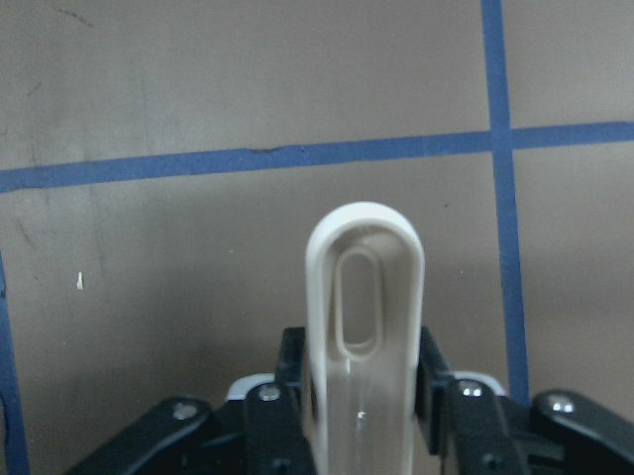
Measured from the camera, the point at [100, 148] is 8.2 inches away.
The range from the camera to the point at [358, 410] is 6.5 inches.
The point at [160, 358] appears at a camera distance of 8.4 inches.
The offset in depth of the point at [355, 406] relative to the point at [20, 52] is -1.5 inches.
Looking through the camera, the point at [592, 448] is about 3.6 inches away.
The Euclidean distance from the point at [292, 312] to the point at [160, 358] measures 2.5 inches.
